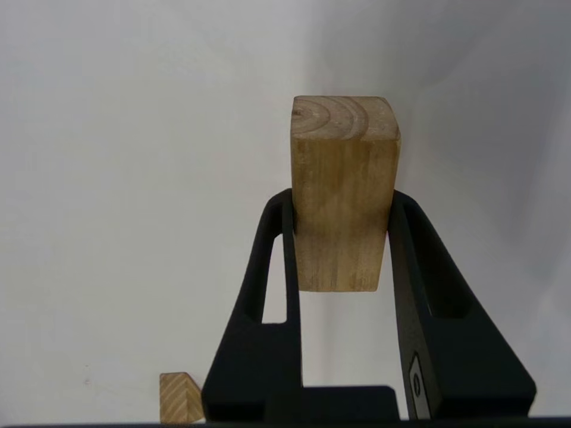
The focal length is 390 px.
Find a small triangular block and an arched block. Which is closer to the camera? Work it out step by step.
Small triangular block: at (180, 396), depth ≈ 27.5 cm
Arched block: at (342, 154), depth ≈ 10.2 cm
Comparison: 10.2 < 27.5
Closer to the camera: arched block
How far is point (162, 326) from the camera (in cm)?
25.2
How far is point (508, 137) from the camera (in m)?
0.14
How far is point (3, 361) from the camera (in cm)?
32.7
